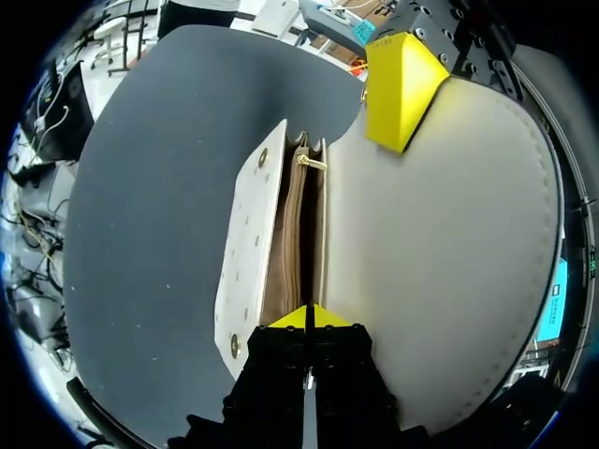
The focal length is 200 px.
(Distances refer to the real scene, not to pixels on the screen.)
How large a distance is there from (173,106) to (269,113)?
159 millimetres

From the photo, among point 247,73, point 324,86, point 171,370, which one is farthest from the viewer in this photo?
point 324,86

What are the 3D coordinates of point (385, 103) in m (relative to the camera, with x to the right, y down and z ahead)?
(0.025, -0.043, 0.052)

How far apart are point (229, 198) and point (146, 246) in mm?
116

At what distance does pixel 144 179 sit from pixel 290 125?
0.788ft

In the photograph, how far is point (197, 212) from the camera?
7.83 inches

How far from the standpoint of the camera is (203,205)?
0.672ft

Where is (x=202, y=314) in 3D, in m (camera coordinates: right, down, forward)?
(-0.115, 0.090, 0.178)

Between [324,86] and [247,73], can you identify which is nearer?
[247,73]

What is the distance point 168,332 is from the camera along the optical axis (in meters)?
0.15

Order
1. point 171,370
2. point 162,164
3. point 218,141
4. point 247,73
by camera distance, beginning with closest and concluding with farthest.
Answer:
point 171,370
point 162,164
point 218,141
point 247,73

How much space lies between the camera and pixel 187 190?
0.20m

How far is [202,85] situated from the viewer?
0.22 metres

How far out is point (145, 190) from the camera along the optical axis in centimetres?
16.7

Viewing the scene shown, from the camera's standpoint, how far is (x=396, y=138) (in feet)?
0.19

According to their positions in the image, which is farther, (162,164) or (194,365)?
(162,164)

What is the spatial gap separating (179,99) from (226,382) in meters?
0.39

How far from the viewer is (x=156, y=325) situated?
14.6cm

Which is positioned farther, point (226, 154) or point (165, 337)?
point (226, 154)

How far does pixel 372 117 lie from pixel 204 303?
0.22m

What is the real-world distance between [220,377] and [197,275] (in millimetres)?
124

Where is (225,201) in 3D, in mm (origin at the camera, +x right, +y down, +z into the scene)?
(-100, -36, 220)

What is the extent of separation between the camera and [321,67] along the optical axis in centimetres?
41.3
